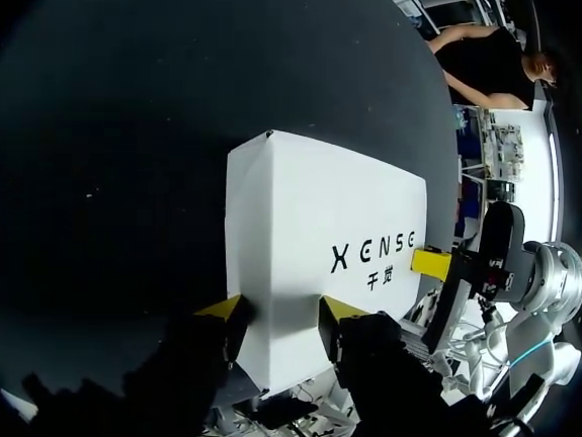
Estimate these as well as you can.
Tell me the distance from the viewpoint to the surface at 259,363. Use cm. Estimated at 10 centimetres.
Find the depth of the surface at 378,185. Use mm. Somewhere near 129 millimetres.
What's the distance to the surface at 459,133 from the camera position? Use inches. 113 inches or so.
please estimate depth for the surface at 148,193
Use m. 0.09 metres.
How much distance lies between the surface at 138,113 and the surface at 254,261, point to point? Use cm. The distance is about 10 centimetres.
